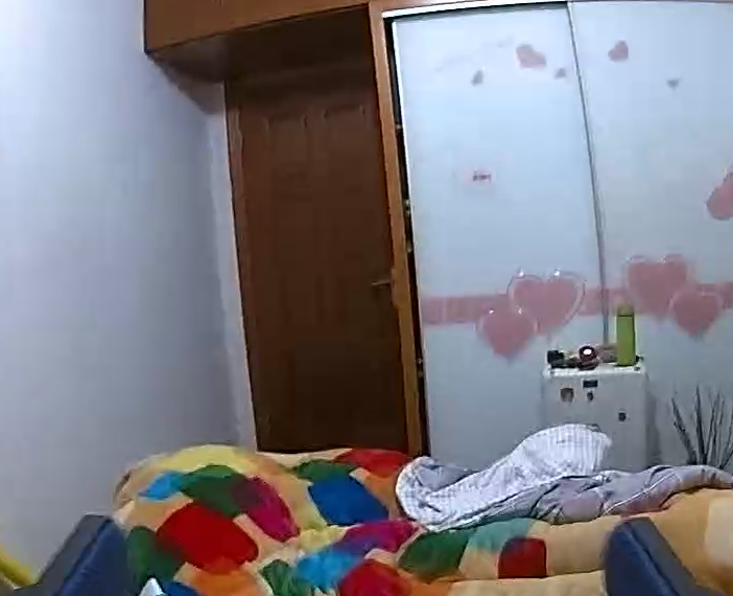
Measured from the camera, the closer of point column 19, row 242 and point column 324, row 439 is point column 19, row 242.
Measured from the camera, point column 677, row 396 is 2.2 m away.
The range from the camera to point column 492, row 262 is 2.4 m.
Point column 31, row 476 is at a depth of 1.7 m.
